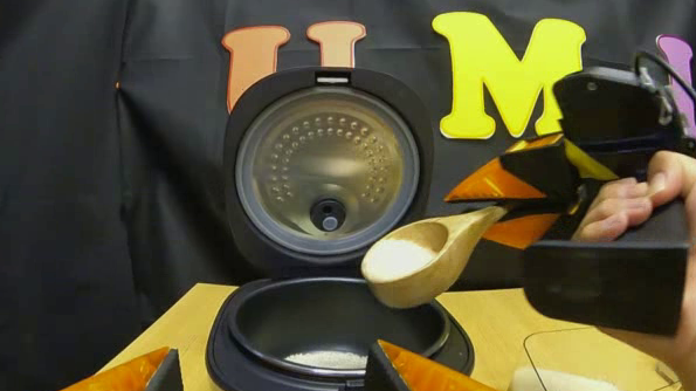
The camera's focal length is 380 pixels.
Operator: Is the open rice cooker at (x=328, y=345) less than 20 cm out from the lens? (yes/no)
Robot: No
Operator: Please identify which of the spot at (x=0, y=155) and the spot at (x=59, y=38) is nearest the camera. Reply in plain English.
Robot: The spot at (x=0, y=155) is closer to the camera.
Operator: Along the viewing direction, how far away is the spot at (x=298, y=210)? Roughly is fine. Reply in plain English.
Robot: The depth is 40 cm.
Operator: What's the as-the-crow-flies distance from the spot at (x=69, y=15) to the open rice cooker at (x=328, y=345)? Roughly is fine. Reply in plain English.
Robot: Close to 91 cm.
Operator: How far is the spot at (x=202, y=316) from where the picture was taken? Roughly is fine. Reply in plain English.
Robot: Roughly 56 cm from the viewpoint.
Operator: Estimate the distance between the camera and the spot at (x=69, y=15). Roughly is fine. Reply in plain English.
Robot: Somewhere near 57 cm.
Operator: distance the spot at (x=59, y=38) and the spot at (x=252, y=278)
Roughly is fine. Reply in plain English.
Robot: My estimate is 77 cm.
